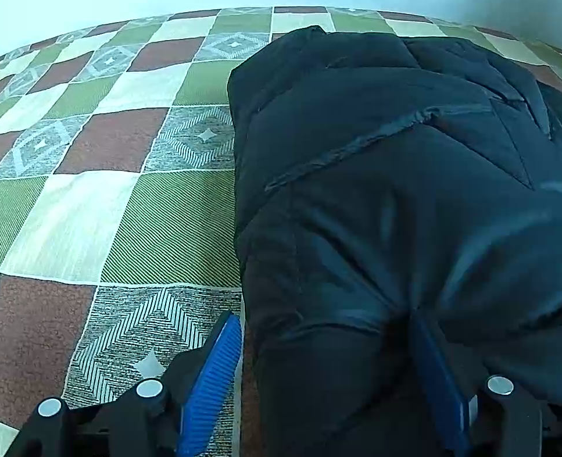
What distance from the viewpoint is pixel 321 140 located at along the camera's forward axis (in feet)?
0.506

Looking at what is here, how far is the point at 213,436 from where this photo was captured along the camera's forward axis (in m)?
0.143

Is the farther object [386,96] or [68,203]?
[68,203]

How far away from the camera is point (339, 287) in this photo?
0.117 meters

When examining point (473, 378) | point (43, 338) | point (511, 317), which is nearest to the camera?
point (473, 378)

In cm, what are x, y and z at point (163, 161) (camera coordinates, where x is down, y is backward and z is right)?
(-5.6, -28.9, -10.1)

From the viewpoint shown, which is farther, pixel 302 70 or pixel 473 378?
pixel 302 70

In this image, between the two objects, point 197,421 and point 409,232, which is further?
point 409,232

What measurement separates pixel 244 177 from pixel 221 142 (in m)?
0.137

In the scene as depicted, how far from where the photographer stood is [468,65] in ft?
0.547

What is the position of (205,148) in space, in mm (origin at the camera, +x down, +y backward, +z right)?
(-68, -298, -66)

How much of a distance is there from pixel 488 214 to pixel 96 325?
20.9 cm

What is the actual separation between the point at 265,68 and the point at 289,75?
0.101ft

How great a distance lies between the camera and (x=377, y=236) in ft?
0.401

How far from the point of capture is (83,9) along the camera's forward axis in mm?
617

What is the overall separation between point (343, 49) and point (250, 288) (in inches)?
6.32

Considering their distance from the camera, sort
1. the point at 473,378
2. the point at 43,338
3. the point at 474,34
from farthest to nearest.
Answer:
the point at 474,34, the point at 43,338, the point at 473,378

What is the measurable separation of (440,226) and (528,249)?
0.034 m

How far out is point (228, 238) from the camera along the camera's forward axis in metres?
0.232

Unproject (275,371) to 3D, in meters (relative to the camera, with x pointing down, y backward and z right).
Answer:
(0.047, -0.113, -0.003)

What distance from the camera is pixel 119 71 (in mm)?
430

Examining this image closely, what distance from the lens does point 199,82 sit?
38.1 cm

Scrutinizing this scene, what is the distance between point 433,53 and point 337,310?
163mm
